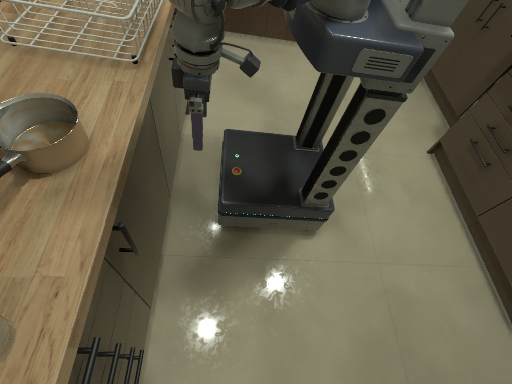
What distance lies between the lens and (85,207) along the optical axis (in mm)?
482

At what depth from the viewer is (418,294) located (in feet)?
4.786

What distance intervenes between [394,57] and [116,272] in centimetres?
81.5

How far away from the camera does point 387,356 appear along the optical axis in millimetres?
1276

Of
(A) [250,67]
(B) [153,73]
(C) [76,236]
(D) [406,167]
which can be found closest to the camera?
(A) [250,67]

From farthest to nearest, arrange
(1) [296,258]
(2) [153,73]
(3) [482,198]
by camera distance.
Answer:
(3) [482,198] → (1) [296,258] → (2) [153,73]

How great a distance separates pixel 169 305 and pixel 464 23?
2785 millimetres

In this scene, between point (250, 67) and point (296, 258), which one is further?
point (296, 258)

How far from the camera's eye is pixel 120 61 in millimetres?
698

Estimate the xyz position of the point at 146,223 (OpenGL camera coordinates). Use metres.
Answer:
(-0.363, -0.105, -0.922)

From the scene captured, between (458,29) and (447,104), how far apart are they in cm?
55.4

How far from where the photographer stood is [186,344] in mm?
1179

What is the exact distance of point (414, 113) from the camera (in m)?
2.291

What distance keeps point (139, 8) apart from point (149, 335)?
1.202 m

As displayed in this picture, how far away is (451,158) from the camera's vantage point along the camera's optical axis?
5.936ft

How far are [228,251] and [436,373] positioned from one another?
3.640 feet

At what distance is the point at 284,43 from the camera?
2.553 meters

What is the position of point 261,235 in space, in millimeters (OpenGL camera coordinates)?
(30, -235, -1500)

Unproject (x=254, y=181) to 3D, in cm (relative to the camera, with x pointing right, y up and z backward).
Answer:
(-0.7, 5.1, -136.2)

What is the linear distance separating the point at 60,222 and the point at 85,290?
0.127m

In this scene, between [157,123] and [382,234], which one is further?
[382,234]

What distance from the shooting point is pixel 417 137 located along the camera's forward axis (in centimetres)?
213.5

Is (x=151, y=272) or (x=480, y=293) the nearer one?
(x=151, y=272)
